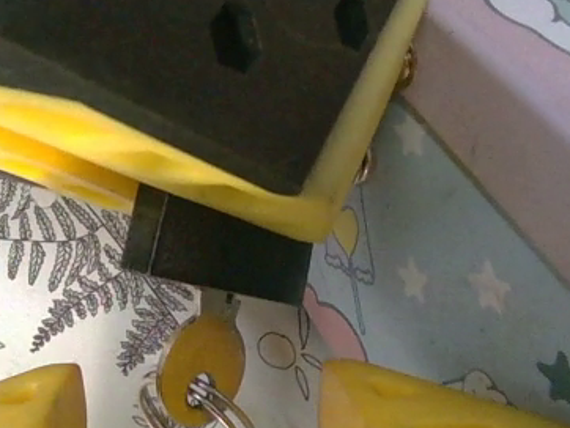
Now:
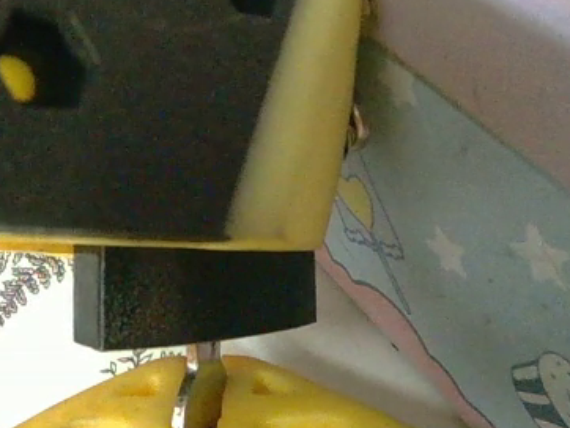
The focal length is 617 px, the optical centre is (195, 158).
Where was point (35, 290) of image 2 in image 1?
[82, 315]
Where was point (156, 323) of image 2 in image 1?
moved
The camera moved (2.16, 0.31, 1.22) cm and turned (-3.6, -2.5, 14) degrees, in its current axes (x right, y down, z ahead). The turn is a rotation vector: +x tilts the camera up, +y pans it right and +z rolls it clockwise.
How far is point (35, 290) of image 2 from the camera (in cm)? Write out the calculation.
Match in image 1: (82, 315)
Lens distortion: small
Without the rotation = (82, 315) rotated by (3.6, 2.5, -14) degrees = (147, 293)
Parallax in x = 147 - 35 = 112 px
Pixels from centre = 147 - 195 = -48 px
Depth = (focal length * move right - pixels from centre * move ahead) / parallax = (617 * 2.16 - (-48) * 1.22) / 112 = (1332.72 - (-58.56)) / 112 = 1391.28 / 112 = 12.4 cm
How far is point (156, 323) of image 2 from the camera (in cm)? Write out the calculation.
Match in image 1: it moved, so can't triangulate
Estimated depth: about 6.3 cm
